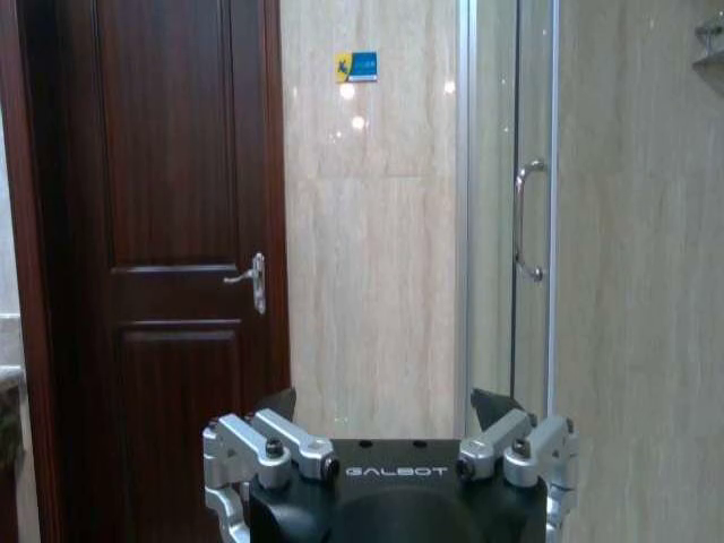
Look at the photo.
1. Compute the depth of point (584, 335) in camera coordinates. Answer in m.
1.092 meters
2. Estimate how far from the lens point (364, 239) is. Answer in m.
1.080 meters
3. In three-dimensional space, how far apart are point (52, 26) and point (473, 218)? Answer in m.
1.348 meters
4. Find the distance between point (580, 63) and the camera. Answer in m.
1.032 meters
5. For this image, determine the depth of point (627, 189). Answer in m.
1.056 meters
6. Let me know the depth of point (52, 26). Answer in m.
1.137 meters
7. What's the camera's distance to point (614, 445)? Answer in m.
1.102 meters
8. how far away is point (473, 218) from the camera in this shot
Answer in m.
1.023 meters
